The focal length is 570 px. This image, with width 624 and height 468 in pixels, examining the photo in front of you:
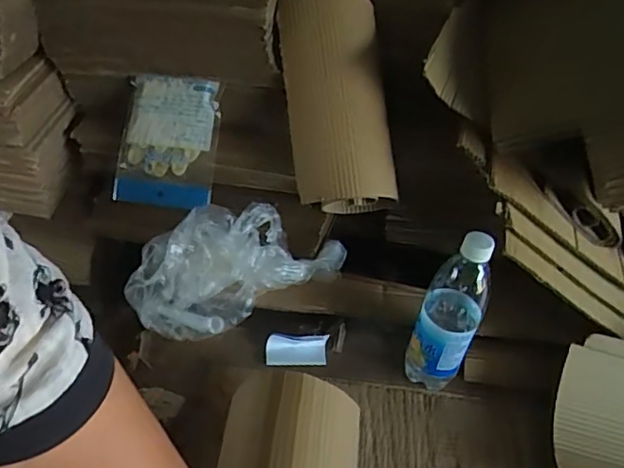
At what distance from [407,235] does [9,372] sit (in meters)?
0.602

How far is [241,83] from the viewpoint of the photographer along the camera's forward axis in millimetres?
754

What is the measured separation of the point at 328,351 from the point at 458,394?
0.568ft

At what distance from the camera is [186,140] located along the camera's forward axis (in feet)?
2.467

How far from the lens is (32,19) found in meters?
0.786

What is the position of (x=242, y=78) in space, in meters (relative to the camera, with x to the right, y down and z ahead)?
(-0.092, -0.206, 0.749)

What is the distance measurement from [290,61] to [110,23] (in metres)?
0.250

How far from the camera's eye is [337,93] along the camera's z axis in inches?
31.18

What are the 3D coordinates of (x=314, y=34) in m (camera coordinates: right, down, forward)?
(0.003, -0.265, 0.755)

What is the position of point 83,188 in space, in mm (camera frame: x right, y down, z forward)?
(-329, -66, 819)

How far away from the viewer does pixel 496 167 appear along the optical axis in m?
0.685

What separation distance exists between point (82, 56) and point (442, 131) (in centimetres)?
52.0

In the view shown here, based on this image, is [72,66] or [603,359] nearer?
[603,359]

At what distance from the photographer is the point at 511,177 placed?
69.3 cm

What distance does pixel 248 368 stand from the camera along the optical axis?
0.704 meters

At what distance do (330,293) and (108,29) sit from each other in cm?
47.3

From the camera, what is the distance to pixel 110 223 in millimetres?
786

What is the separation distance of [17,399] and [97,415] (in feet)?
0.158

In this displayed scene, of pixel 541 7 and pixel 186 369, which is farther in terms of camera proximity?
pixel 541 7

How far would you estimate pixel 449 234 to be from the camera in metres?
0.786
